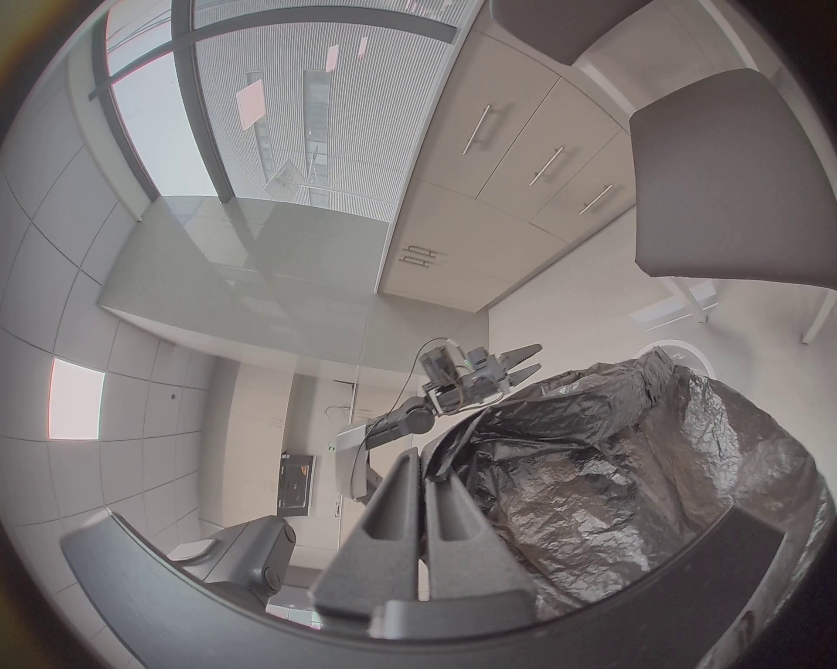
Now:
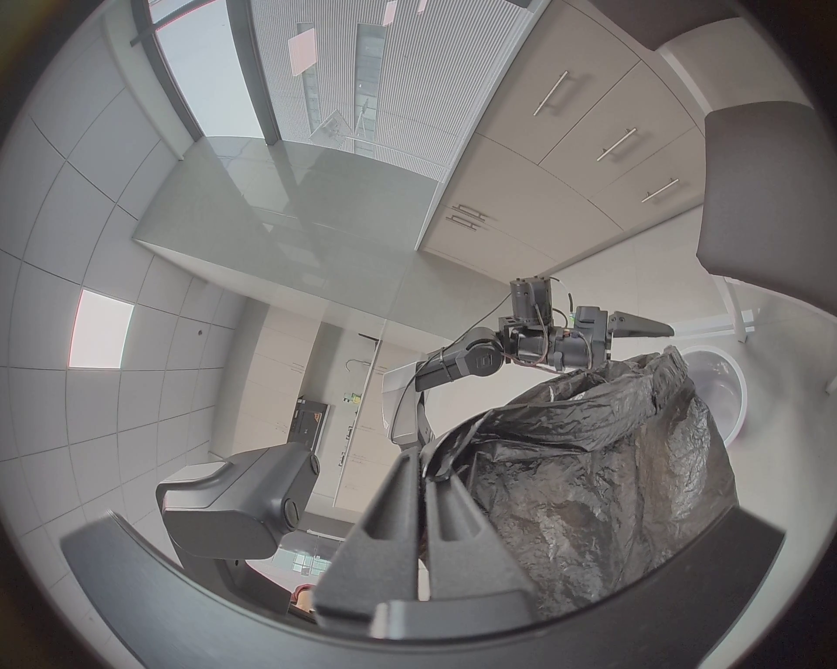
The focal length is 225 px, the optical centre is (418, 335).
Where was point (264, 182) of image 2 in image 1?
[222, 241]
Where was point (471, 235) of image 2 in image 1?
[425, 272]
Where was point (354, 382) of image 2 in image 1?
[336, 429]
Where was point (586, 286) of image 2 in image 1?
[542, 301]
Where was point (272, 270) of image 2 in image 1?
[237, 329]
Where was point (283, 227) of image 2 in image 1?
[244, 284]
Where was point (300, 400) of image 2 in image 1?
[284, 455]
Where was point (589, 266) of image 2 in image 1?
[542, 281]
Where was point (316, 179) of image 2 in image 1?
[272, 233]
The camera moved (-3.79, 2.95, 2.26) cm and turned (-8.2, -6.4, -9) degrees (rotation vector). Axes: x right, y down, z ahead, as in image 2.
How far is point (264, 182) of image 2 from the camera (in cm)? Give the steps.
Match in image 1: (222, 241)
Lens distortion: too large to triangulate
Depth ≈ 111.2 cm
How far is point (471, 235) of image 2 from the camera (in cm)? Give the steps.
Match in image 1: (425, 272)
Lens distortion: small
Without the rotation = (425, 272) rotated by (8.2, 6.4, 9) degrees = (464, 239)
Parallax in x = 464 − 471 = -7 px, too small to triangulate
Depth ≈ 102.8 cm
